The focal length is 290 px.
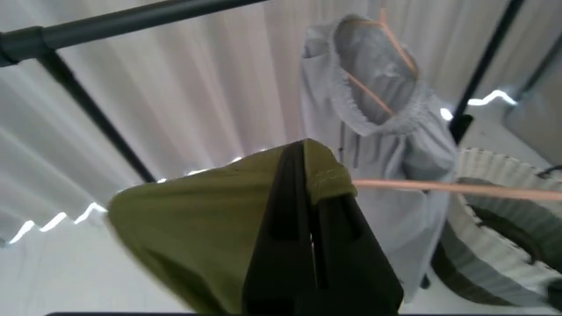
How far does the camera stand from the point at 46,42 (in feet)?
1.083

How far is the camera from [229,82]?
1150mm

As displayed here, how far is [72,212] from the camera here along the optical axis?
1.446m

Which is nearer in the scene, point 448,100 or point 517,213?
point 517,213

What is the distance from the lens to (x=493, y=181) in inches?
40.39

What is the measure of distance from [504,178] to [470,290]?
41.5 cm

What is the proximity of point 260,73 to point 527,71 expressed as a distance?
1.480 m

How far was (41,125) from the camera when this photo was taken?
104.7 cm

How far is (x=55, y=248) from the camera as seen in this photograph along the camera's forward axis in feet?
4.389

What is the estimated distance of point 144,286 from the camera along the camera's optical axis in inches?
46.74

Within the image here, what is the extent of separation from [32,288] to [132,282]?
1.468ft

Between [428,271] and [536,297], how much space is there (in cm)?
36.7

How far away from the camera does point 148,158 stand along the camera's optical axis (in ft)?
4.377

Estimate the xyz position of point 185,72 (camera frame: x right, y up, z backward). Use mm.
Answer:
(-345, 327, -1067)

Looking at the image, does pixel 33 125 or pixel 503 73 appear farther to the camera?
pixel 503 73

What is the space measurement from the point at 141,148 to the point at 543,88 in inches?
77.45

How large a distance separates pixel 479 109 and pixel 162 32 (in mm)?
1804

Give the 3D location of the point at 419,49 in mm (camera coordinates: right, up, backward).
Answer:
(621, 481, -1233)

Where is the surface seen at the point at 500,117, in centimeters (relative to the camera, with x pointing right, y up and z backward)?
(132.0, 25.0, -166.0)

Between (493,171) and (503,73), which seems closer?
(493,171)

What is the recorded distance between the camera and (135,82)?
3.409 ft
